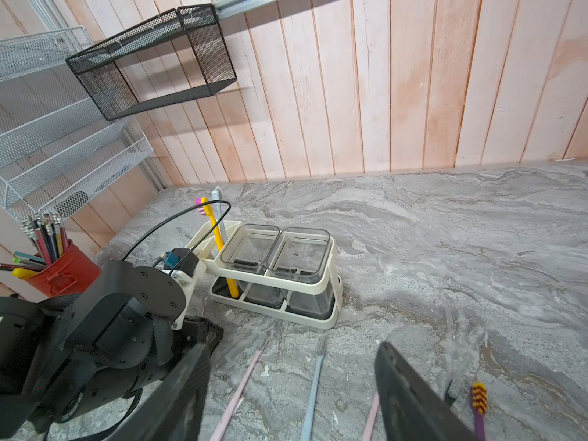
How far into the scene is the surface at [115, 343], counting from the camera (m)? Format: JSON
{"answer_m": 0.202}
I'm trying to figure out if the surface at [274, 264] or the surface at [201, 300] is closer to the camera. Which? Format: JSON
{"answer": "surface at [274, 264]"}
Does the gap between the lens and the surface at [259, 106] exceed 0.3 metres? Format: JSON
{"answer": true}
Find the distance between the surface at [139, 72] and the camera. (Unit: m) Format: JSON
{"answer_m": 0.657}
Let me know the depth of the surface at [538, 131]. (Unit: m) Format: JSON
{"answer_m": 0.474}
